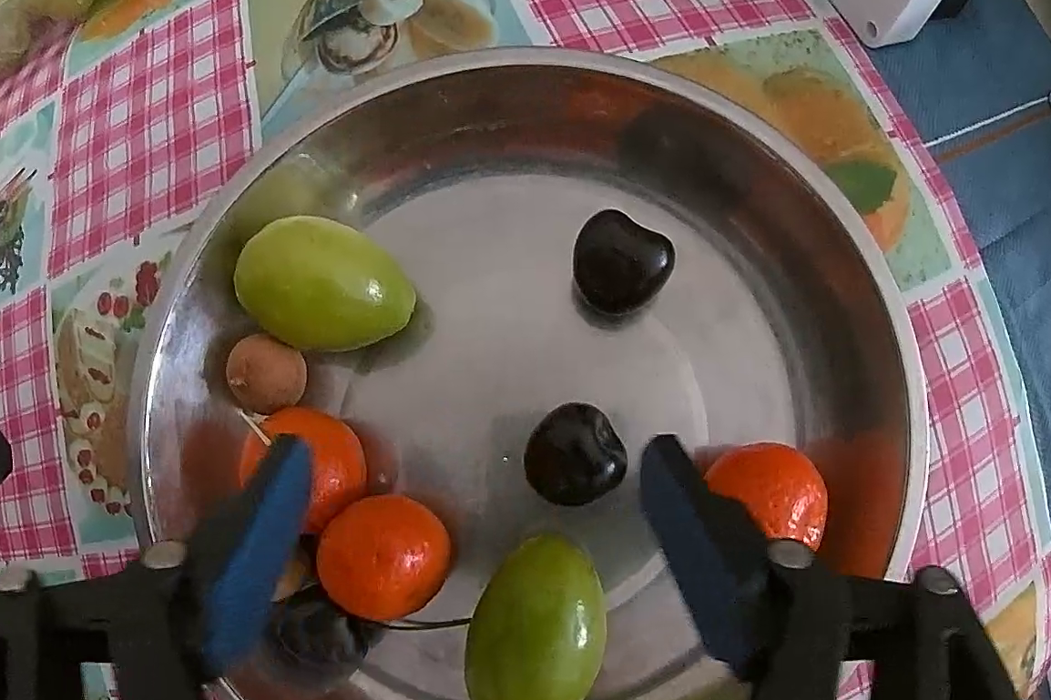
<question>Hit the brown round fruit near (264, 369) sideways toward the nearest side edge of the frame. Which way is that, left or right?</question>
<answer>left</answer>
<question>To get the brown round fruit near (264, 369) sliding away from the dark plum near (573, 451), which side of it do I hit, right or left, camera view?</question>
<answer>right</answer>
